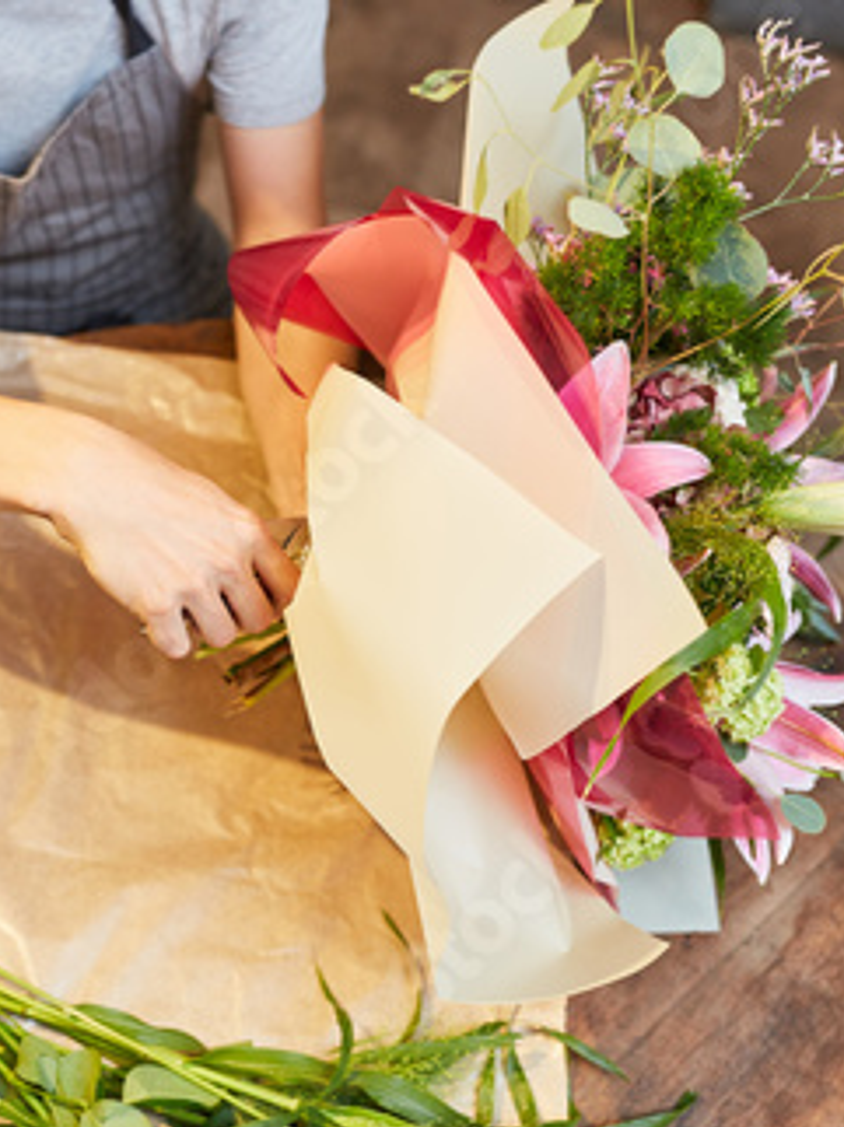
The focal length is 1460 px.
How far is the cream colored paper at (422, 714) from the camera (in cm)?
70.8
